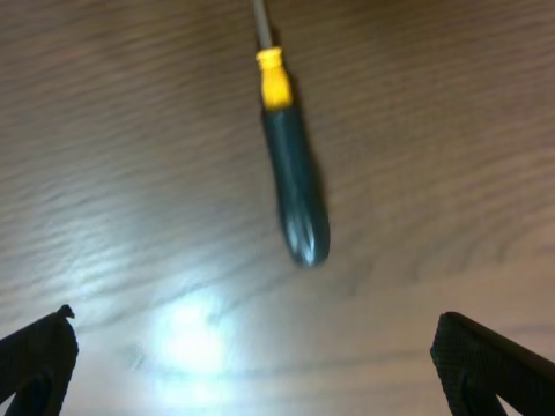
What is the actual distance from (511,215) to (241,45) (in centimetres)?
16.7

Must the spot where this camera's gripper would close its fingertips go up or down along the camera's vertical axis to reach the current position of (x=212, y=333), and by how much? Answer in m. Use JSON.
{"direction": "down", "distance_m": 0.033}

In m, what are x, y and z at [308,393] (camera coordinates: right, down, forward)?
(0.018, 0.111, 0.226)

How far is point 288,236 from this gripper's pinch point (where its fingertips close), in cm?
8.3

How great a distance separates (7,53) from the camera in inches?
5.61

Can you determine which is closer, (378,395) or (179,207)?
(179,207)

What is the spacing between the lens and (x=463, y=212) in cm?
20.4

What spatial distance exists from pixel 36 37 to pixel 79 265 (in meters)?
0.102

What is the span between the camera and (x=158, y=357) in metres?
0.200

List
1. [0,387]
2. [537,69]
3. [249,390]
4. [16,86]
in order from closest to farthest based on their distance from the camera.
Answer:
[0,387]
[16,86]
[537,69]
[249,390]

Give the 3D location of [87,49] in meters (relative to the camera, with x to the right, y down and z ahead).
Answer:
(-0.078, -0.065, 0.147)

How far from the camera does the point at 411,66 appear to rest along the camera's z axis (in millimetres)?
174

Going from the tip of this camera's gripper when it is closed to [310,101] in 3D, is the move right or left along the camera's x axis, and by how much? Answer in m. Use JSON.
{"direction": "right", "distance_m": 0.022}

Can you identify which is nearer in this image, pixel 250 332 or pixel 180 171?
pixel 180 171

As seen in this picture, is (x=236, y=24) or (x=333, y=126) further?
(x=333, y=126)

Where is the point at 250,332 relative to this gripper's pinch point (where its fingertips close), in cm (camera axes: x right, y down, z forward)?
(-0.8, 3.4, 11.0)

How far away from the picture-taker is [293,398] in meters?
0.225

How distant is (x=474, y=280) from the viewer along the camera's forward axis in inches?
8.67

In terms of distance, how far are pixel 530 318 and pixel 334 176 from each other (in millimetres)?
159

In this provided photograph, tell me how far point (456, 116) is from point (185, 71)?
129 mm

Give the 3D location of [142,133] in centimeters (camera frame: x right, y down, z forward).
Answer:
(-6.0, -3.3, 16.2)

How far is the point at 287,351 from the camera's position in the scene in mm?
214

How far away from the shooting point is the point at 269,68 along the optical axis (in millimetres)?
156

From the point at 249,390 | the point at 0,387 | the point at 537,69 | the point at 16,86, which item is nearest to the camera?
the point at 0,387

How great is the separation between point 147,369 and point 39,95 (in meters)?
0.148

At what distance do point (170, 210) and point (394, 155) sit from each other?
112mm

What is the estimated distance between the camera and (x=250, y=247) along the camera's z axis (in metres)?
0.189
